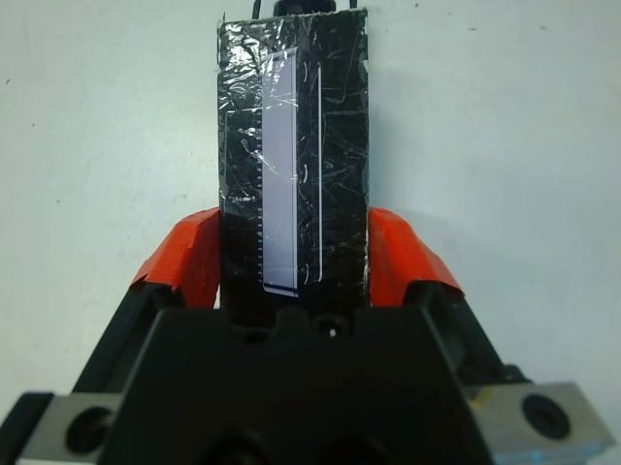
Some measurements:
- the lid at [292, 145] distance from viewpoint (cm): 11
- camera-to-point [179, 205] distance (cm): 15
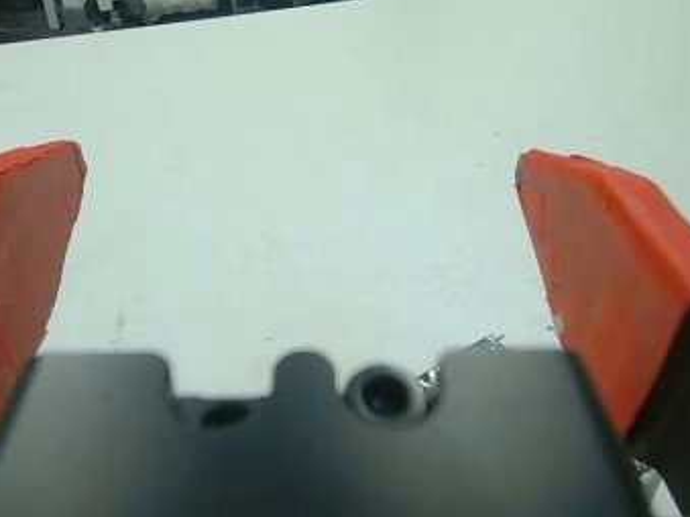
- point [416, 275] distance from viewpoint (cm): 26
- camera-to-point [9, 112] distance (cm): 36
